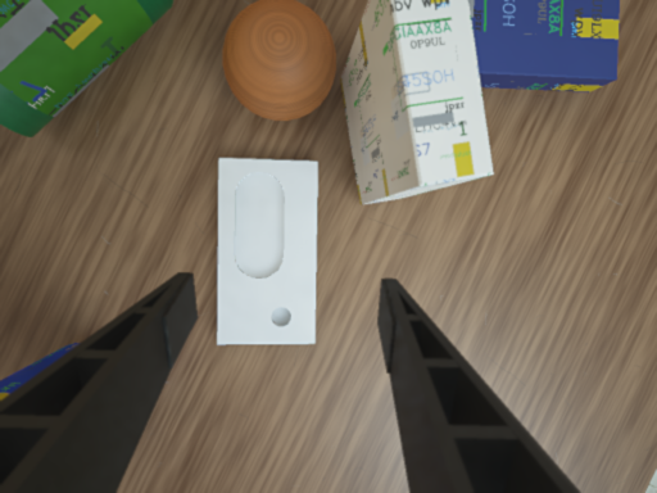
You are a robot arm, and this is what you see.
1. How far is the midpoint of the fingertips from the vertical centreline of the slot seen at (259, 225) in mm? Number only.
28
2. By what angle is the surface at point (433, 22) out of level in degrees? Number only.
0
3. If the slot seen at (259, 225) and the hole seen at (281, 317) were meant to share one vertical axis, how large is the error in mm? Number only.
53
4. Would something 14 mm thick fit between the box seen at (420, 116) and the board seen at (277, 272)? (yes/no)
Yes
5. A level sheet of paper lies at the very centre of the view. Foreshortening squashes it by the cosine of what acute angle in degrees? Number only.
6
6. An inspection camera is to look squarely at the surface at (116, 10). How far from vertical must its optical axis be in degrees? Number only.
60
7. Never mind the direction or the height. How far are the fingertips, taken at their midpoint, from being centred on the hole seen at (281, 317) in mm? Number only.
29
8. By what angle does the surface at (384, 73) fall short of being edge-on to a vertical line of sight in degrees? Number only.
0
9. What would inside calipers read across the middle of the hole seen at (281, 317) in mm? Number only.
11
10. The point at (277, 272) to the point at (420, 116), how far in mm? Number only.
131
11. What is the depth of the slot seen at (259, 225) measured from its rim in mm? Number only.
3
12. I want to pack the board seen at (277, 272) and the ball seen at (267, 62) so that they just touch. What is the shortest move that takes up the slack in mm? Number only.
21
